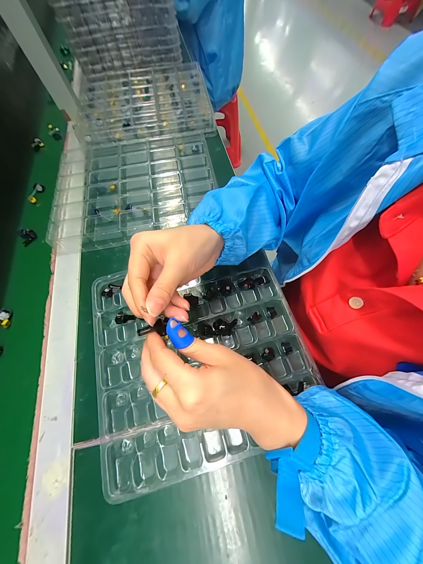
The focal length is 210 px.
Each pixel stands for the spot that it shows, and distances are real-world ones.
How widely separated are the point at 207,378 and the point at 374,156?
24.8 cm

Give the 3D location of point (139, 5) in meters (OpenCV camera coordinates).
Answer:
(-0.161, -0.622, 0.468)

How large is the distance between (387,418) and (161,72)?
854mm

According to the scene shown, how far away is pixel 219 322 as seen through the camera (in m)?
0.27

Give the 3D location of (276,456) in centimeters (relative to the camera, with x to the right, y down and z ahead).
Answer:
(5.3, 14.3, 17.0)

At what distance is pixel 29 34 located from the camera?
0.34 meters

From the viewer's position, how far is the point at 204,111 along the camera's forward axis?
47.4 cm

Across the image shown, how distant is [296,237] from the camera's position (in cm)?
32.3

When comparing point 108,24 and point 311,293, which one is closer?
point 311,293

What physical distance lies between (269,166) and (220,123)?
1.73 meters

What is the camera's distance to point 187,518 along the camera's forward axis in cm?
21.6

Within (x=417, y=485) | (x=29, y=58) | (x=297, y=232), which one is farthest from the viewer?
(x=29, y=58)

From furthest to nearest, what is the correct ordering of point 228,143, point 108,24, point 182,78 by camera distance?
1. point 228,143
2. point 182,78
3. point 108,24

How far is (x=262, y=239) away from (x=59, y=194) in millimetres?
378

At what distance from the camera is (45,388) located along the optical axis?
0.27m

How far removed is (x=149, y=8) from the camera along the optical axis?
49.2cm

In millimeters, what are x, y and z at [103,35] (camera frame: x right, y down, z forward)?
(-256, -586, 495)

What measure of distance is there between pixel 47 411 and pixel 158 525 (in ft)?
0.59

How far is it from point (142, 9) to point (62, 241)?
598mm

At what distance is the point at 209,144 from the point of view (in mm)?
464

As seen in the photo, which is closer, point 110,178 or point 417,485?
point 417,485

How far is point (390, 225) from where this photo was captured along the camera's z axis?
158 mm

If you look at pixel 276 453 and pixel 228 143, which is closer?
pixel 276 453
